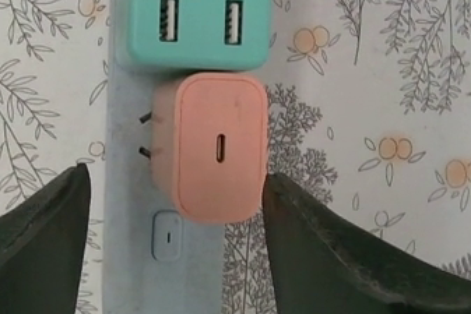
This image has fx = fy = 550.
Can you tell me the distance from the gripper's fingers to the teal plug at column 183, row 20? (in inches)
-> 2 in
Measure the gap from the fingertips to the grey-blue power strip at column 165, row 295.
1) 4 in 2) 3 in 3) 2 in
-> 2)
